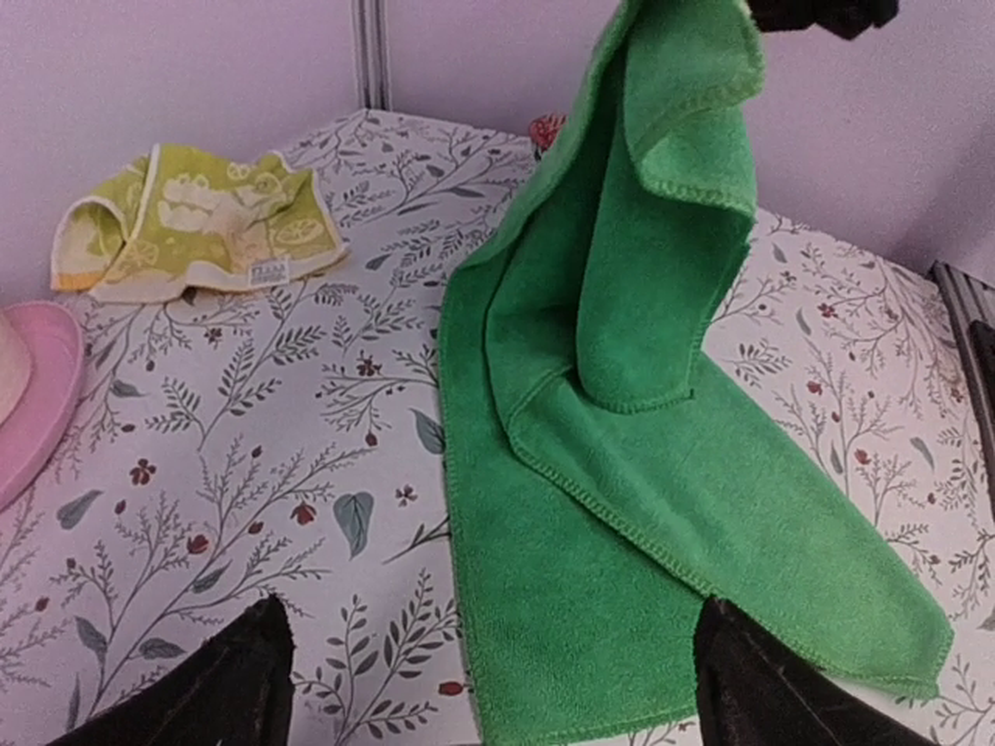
* **approach-axis distance from the fingertips to the green towel at pixel (624, 485):** 12 cm.
* **EE-frame delta to the yellow towel at pixel (188, 216):** Left 27 cm, up 3 cm and forward 35 cm.
* **the green towel at pixel (624, 485) lateral side vs the fingertips:** Right.
* **the pink saucer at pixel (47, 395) lateral position vs fingertips:** Left 29 cm.
* **the pink saucer distance from viewpoint:** 26 cm.
